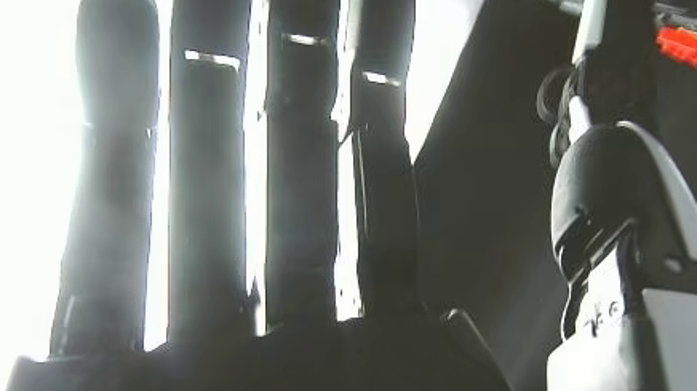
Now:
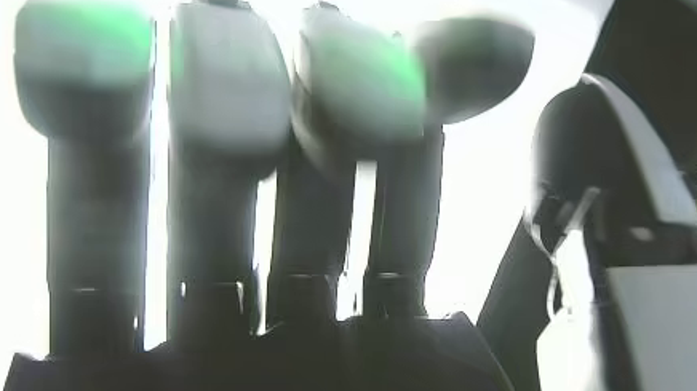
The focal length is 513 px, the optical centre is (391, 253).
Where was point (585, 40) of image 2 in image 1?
[456, 36]
